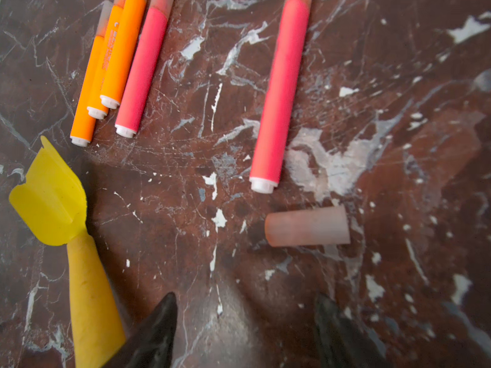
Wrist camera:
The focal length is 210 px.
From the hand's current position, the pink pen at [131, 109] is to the left.
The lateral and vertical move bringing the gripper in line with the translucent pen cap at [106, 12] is 13 centimeters to the left and 13 centimeters up.
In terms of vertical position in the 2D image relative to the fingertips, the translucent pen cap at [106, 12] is further up.
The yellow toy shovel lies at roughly 20 centimeters from the camera.
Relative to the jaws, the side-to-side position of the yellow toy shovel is 18 centimeters to the left.
